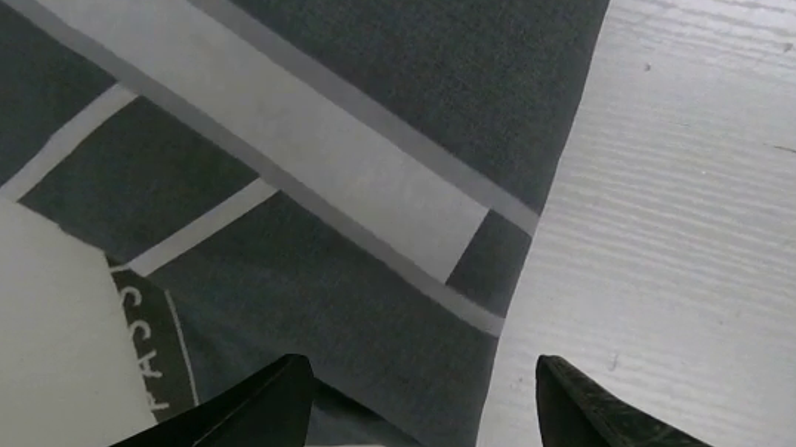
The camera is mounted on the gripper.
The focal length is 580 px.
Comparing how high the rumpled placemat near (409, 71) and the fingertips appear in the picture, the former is higher.
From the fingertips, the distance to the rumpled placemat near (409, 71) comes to 8.5 centimeters.
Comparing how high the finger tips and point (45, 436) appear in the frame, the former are higher.
